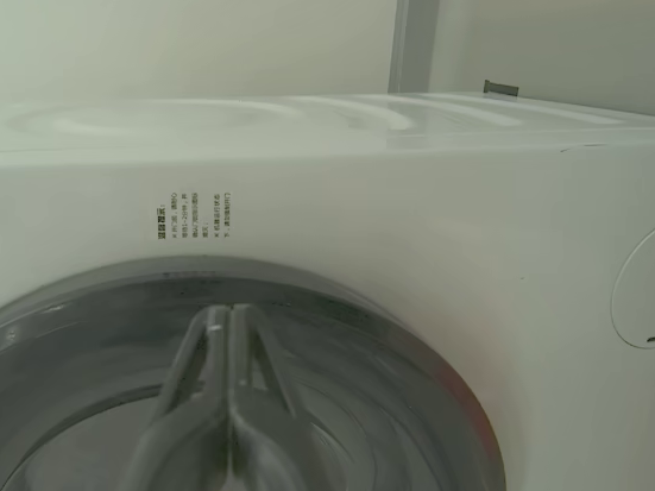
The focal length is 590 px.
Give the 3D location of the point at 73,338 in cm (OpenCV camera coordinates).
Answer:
(-16.8, 6.0, 36.3)

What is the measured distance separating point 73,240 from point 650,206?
433mm

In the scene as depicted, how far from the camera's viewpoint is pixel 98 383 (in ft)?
1.283

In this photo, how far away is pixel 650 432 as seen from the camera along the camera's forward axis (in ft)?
1.804

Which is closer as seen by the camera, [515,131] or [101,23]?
[515,131]

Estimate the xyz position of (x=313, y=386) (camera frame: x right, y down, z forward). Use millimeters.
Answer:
(-10, 102, 413)

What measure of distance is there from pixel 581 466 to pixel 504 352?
0.157 meters

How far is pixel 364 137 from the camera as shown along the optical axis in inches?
18.31

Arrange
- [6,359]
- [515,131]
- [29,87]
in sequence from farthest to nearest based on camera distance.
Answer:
[29,87] > [515,131] > [6,359]

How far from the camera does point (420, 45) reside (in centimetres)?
107.5

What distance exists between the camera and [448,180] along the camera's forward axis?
43.3cm

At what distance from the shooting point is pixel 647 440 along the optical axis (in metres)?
0.552

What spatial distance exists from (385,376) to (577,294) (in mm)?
175

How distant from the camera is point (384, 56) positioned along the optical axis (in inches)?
41.31

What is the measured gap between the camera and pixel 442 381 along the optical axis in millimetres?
442

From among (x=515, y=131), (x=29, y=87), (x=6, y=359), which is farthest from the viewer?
(x=29, y=87)

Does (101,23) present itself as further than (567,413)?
Yes

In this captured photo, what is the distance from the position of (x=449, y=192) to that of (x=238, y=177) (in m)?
0.152

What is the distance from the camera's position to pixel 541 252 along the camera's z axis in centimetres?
46.9

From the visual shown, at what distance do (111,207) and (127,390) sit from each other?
0.445 feet

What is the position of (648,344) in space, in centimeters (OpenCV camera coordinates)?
(27.1, 8.5, 52.1)

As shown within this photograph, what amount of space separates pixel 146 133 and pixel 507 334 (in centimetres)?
32.8

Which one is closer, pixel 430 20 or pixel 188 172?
pixel 188 172
